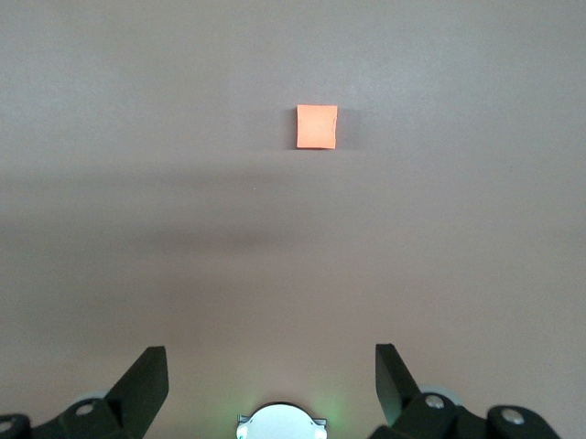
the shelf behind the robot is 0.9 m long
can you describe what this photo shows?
a small orange square sits on a plain greyish surface, with black gripper fingers and a white rounded part poking in at the bottom edge.
Is the point at column 103, row 258 out past 450 mm from the camera?
Yes
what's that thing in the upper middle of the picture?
it's a small, roughly square orange piece that looks like a block or a sticky note.
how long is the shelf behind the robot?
the shelf behind the robot is 0.9 m long.
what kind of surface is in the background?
a plain, smooth greyish-beige surface
Which has the larger distance to the camera, the point at column 259, row 334 or the orange block at pixel column 317, row 125?
point at column 259, row 334
Quick sanity check: the point at column 222, row 313 more than 400 mm out from the camera?
Yes
